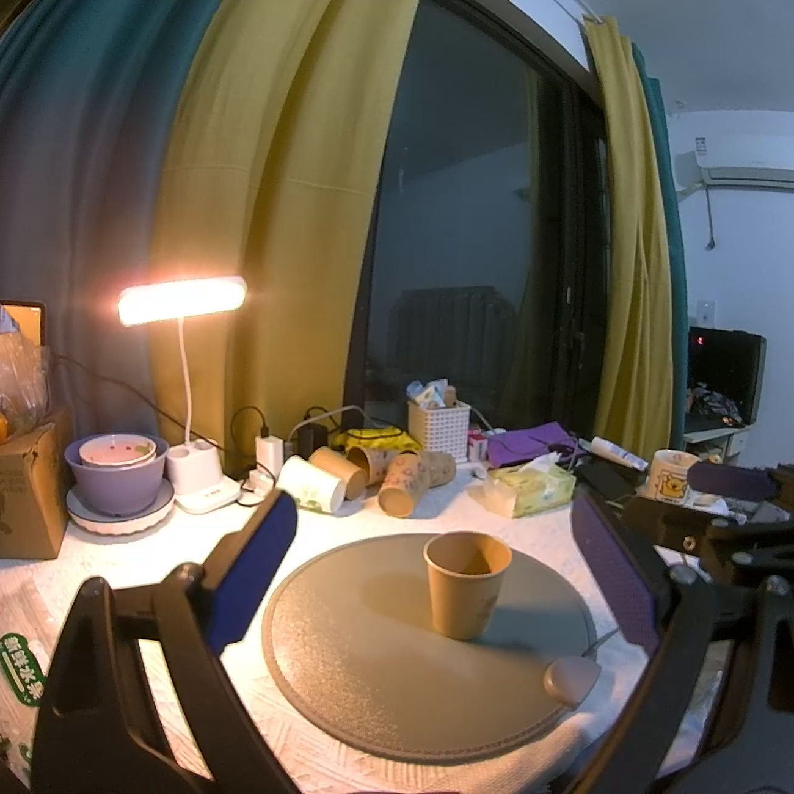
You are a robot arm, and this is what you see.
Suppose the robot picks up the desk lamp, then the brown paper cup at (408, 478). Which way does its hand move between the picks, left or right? Right
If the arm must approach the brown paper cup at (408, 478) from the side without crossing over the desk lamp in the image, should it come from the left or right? Right
